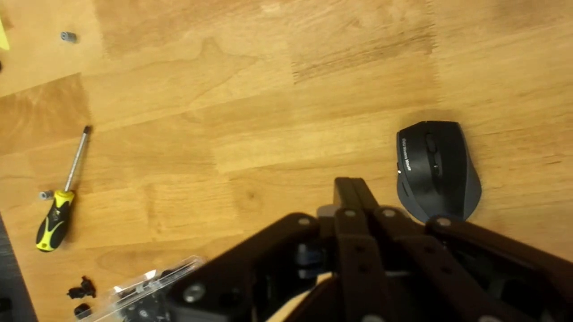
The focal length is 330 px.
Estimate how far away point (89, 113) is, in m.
0.42
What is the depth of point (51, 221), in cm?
44.5
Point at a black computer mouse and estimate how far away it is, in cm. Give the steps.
Position in the image: (438, 180)
Edge pixels: (398, 173), (474, 168)
Apparent size = √((474 − 398)² + (173 − 168)²) = 76 px
Physical size ≈ 6.5 cm
Distance = focal length × physical size / apparent size = 330 × 6.5 / 76 = 28.2 cm
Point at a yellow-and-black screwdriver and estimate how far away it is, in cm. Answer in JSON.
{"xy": [54, 226], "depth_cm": 44.9}
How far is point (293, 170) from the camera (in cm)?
35.7
